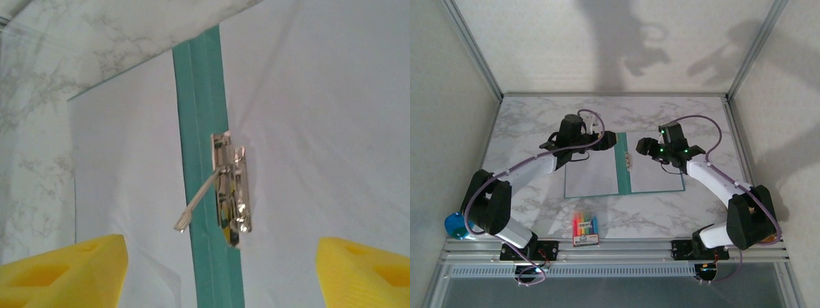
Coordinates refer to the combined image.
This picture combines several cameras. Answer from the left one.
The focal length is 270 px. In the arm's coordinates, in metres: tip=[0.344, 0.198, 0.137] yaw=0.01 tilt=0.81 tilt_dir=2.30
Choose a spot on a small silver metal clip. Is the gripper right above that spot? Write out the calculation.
Small silver metal clip: pixel (230, 190)
Going straight down, the gripper lands at: (320, 216)
Offset right in the image ≈ -0.070 m
Offset up in the image ≈ 0.017 m
Image right, in the arm's axes = (cos(yaw), sin(yaw)) = (cos(0.01), sin(0.01)) = (1.000, 0.010)
Image up, in the arm's axes = (-sin(yaw), cos(yaw)) = (-0.010, 1.000)
Move = offset right · image right + offset up · image up = -0.070 · (1.000, 0.010) + 0.017 · (-0.010, 1.000) = (-0.070, 0.016) m
Target = tip + move = (0.344, 0.198) + (-0.070, 0.016) = (0.274, 0.214) m
Length of the move = √((-0.070)² + 0.016²) = 0.072 m
Lined up (within 0.02 m)? 0.072 ≥ 0.02, so no
